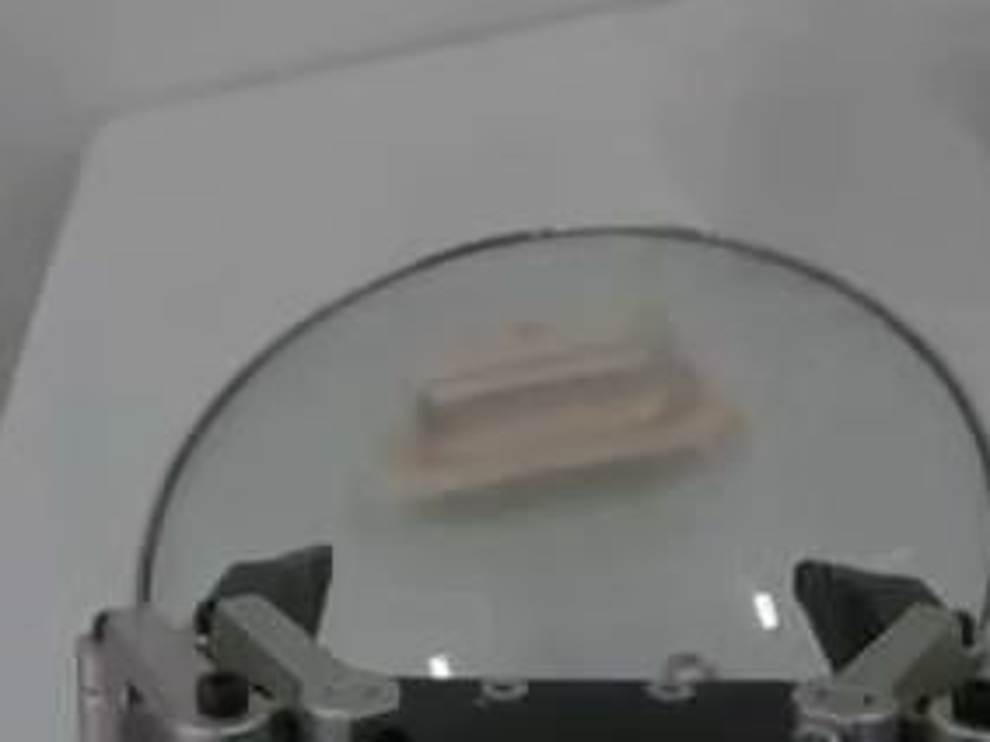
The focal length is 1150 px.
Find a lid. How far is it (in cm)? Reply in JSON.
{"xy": [589, 421], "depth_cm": 36.1}
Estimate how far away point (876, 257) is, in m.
0.46
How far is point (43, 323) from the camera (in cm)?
51.5
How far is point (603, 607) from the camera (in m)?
0.35
